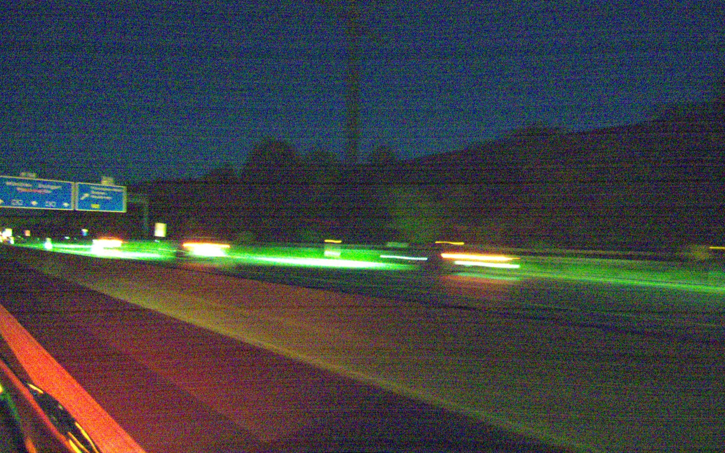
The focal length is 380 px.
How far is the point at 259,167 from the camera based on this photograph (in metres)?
51.3

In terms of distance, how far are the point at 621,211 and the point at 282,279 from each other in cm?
1926

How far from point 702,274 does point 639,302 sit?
11.0 meters

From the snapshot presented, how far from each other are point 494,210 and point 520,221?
209 cm

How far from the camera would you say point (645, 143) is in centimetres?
2465

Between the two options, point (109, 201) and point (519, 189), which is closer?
point (519, 189)

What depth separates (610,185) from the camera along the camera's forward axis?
22.1 meters

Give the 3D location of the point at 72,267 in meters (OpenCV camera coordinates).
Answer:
(-9.11, 1.32, 12.09)

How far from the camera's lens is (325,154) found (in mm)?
47295

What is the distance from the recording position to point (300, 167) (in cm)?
4632

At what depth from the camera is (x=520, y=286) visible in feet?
38.3

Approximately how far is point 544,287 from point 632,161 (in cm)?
1688

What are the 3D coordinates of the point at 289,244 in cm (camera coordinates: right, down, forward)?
(-632, 176, 3551)

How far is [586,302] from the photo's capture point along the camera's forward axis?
869 centimetres

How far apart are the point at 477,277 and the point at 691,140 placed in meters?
19.8

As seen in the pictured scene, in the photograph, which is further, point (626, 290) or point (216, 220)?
point (216, 220)

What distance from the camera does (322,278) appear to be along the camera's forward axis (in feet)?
44.4

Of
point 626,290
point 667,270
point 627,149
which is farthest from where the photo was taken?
point 627,149

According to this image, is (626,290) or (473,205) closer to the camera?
(626,290)

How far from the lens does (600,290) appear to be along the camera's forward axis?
439 inches

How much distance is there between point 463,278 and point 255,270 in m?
9.03

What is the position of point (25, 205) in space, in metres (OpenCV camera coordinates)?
(-47.86, -2.78, 54.45)

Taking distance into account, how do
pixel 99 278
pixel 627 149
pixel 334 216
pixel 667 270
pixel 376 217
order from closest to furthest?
pixel 99 278 < pixel 667 270 < pixel 627 149 < pixel 376 217 < pixel 334 216
